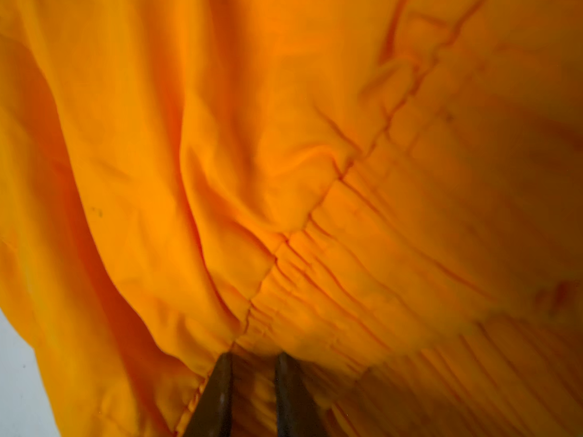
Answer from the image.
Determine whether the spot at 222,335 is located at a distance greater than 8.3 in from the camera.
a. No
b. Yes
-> a. No
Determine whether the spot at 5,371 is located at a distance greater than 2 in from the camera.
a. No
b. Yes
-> b. Yes
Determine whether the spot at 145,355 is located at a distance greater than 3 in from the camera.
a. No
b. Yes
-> b. Yes
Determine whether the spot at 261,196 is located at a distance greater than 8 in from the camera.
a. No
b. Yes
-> a. No
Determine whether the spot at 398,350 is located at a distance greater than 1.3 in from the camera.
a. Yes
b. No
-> a. Yes
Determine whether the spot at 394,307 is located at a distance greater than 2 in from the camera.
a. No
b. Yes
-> b. Yes
